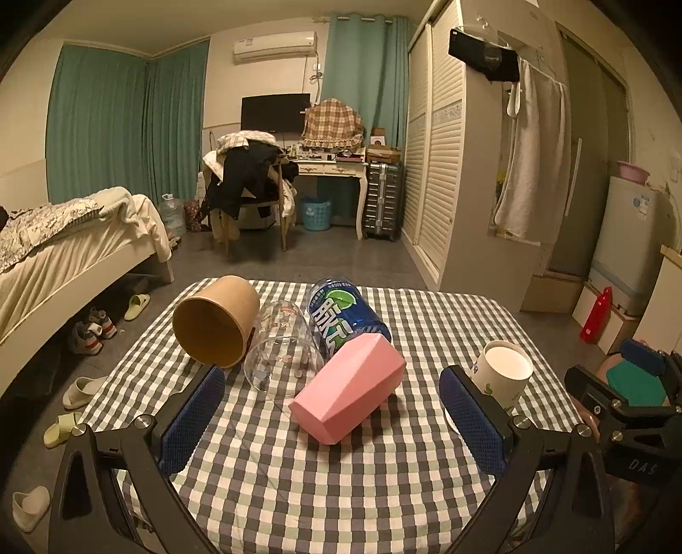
Query: From where this photo was taken, how far away is the surface at x=534, y=315?
Result: About 1.35 metres.
Query: From where this photo was taken, how far away is the surface at x=151, y=266?
Result: About 1.44 metres.
Query: From where this photo was taken, how far away is the surface at x=367, y=190?
Result: About 2.22 metres.
Query: From where this photo was taken, how far away is the surface at x=446, y=208?
Result: About 1.37 metres.
Query: From where this photo was taken, how far away is the surface at x=249, y=205?
Result: About 1.79 metres.
Query: From where this photo was taken, how far away is the surface at x=129, y=338?
Result: About 1.01 metres.
